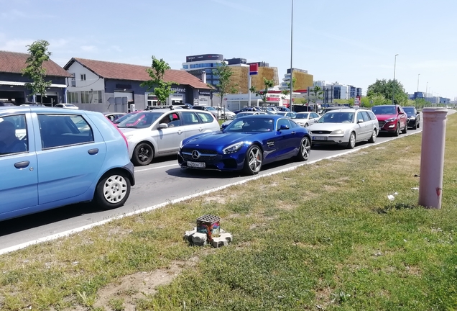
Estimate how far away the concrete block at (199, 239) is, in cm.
433.6
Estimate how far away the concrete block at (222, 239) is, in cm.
434.0
